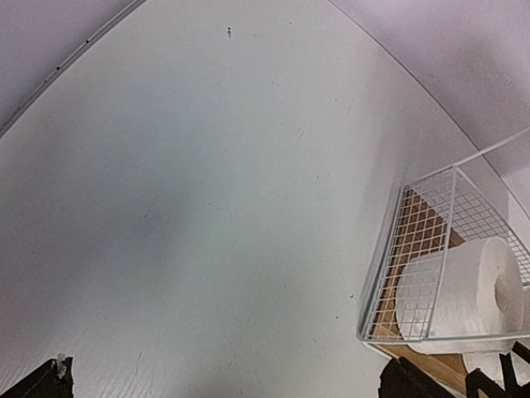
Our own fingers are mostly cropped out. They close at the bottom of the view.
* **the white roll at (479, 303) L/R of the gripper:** right
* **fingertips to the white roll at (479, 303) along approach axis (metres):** 0.127
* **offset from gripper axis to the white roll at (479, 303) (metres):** 0.214 right, 0.100 down
